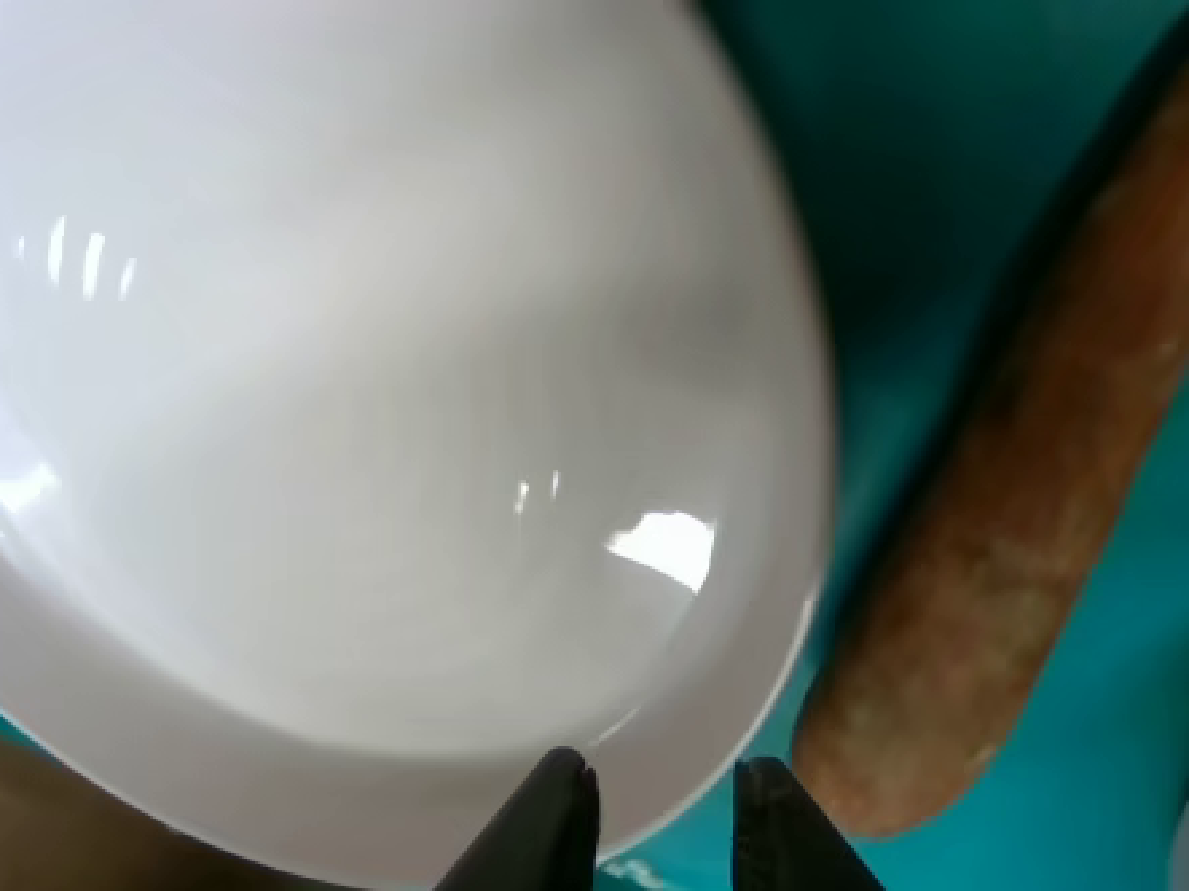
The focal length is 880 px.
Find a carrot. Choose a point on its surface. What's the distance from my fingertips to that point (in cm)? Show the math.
Where the fingertips would meet: pixel (656, 794), depth ≈ 9.5 cm
Carrot: pixel (921, 688), depth ≈ 11.8 cm
Ahead = object depth − fingertip depth = 11.8 − 9.5 = 2.3 cm
Right of the fingertips ≈ 3.6 cm
Down from the fingertips ≈ -0.6 cm
Distance = √(ahead² + right² + down²) = √(2.3² + 3.6² + (-0.6)²) = 4.3 cm
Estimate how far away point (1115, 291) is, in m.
0.10
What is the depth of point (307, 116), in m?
0.13
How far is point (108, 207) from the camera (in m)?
0.14
